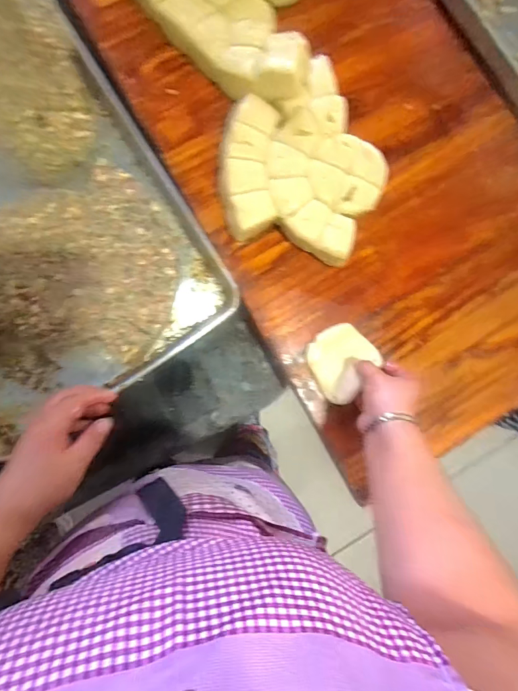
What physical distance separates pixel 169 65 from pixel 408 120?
0.357 m

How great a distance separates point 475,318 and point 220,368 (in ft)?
1.314

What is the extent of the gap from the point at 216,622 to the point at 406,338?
50.1 centimetres

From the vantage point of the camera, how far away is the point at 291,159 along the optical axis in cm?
53.9

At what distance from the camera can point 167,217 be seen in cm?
59.5

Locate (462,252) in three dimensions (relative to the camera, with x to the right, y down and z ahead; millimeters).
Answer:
(308, -142, 627)

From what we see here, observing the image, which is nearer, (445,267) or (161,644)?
(161,644)

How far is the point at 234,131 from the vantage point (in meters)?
0.541

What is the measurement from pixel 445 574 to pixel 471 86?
26.57 inches

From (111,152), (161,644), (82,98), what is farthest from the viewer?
(111,152)

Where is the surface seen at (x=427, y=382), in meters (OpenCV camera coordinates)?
(0.249, 0.055, 0.608)

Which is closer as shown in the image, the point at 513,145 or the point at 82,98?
the point at 82,98

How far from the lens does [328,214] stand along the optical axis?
0.549 metres

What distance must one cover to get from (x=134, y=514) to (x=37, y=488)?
0.089 meters

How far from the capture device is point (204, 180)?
0.565 m

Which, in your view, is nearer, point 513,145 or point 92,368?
point 92,368

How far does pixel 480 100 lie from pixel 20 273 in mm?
727

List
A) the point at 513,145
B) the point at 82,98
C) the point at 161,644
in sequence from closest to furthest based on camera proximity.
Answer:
the point at 161,644
the point at 82,98
the point at 513,145

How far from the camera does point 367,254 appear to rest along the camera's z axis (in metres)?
0.592

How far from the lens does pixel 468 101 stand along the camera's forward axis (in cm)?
63.7

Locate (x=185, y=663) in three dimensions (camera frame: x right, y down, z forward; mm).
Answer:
(-33, 144, 179)

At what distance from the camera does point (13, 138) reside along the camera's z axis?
0.512 meters

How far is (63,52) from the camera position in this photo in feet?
1.693
